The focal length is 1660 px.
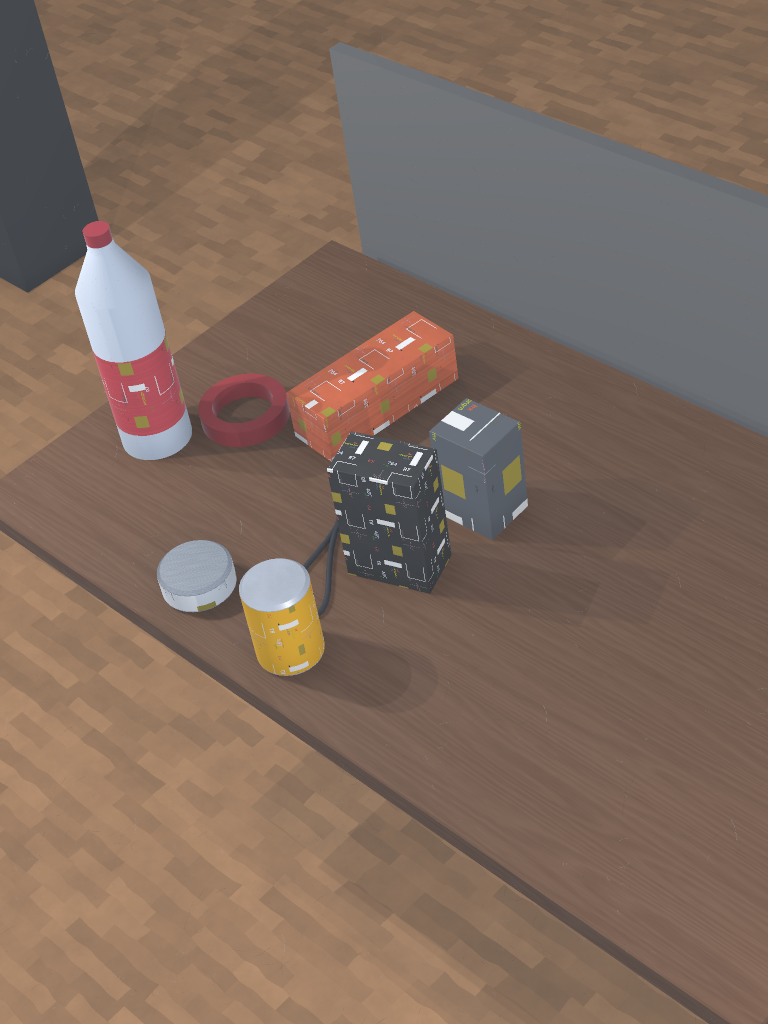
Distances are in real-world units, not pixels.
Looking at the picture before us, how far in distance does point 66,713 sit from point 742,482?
1196mm

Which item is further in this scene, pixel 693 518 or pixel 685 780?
pixel 693 518

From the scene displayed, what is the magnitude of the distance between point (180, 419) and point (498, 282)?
485mm

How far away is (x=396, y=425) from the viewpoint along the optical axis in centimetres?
202.3

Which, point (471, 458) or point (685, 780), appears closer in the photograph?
point (685, 780)

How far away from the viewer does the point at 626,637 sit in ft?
5.71

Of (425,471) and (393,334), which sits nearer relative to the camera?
(425,471)

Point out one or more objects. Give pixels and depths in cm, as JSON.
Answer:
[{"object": "can", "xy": [196, 576], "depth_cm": 183.3}, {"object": "bottle", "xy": [131, 348], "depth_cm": 191.5}]

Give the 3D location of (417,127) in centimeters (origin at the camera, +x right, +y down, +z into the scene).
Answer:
(4.3, -49.5, 214.2)

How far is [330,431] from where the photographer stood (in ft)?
6.42

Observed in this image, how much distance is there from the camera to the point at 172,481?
2.00 m

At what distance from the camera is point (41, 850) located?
2.41 m

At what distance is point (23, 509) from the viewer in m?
2.00

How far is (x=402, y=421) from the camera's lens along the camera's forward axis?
2027mm

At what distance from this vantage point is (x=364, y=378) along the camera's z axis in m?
1.98

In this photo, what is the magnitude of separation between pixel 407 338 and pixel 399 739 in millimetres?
560

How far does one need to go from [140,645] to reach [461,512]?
3.138ft

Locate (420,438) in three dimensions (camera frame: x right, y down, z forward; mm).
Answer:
(44, -88, 2001)
